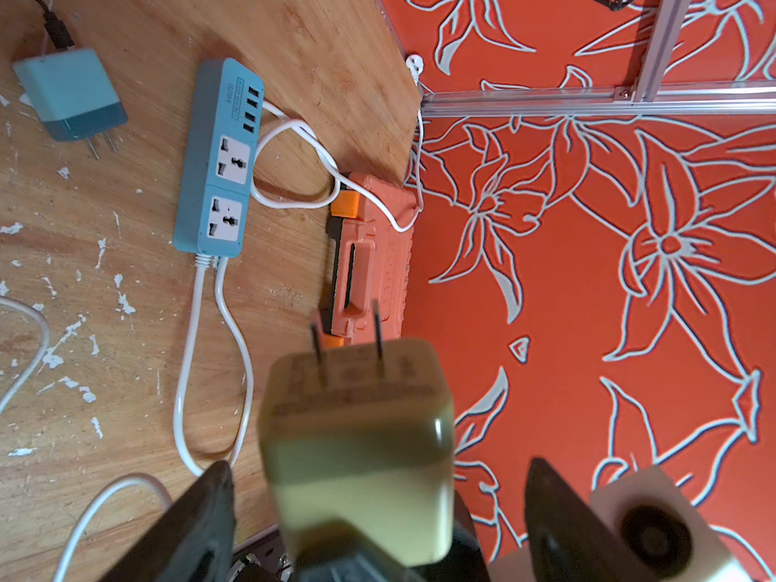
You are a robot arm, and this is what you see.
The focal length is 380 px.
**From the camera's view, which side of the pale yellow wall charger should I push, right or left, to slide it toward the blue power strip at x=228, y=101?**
Right.

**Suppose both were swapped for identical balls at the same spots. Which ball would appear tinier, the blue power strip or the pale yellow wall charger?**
The blue power strip.

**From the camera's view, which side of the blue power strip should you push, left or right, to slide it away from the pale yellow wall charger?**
Right.

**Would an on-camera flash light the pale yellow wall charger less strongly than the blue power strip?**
No.

